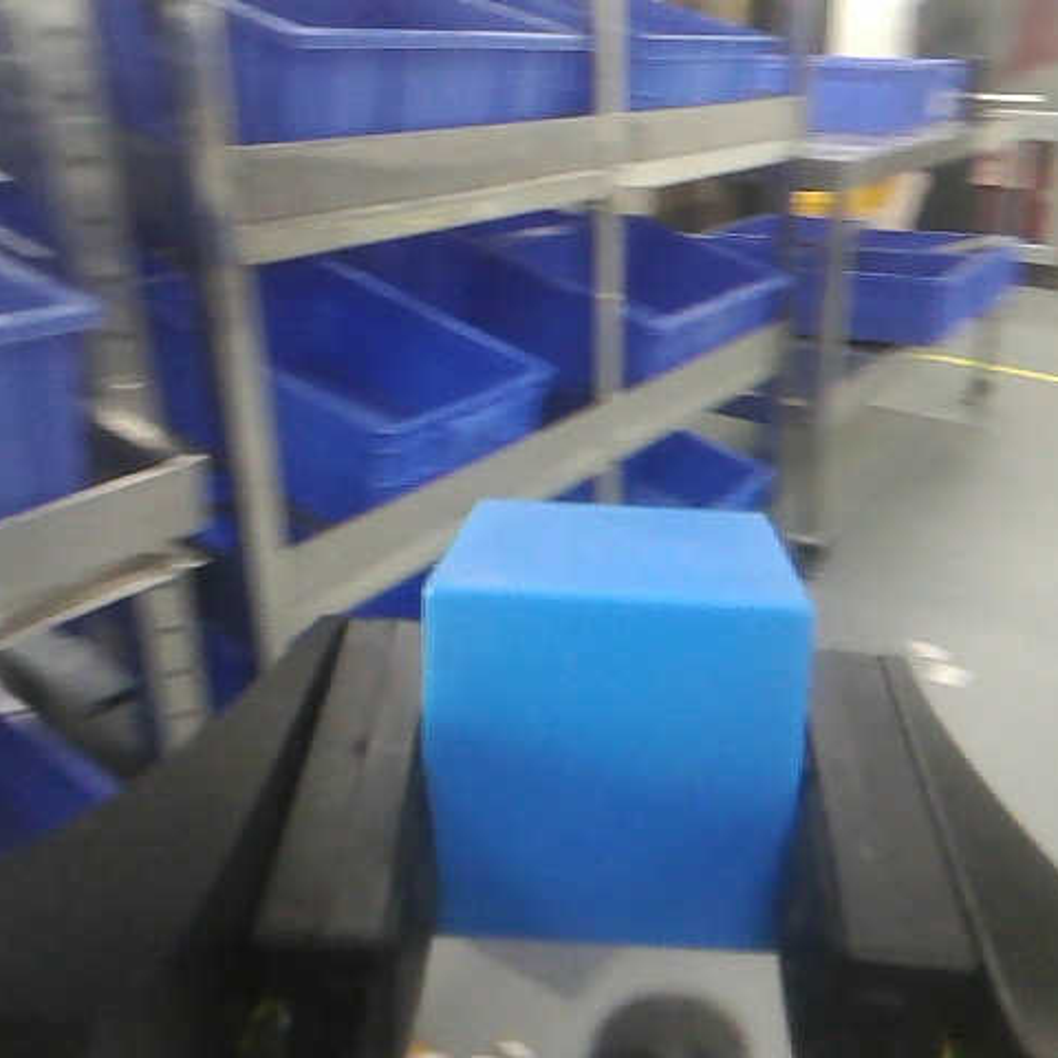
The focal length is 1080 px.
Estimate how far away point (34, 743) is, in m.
1.076
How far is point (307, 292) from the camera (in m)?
1.706
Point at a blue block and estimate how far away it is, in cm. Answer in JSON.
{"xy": [620, 651], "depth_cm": 9.3}
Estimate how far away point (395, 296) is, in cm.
159.8
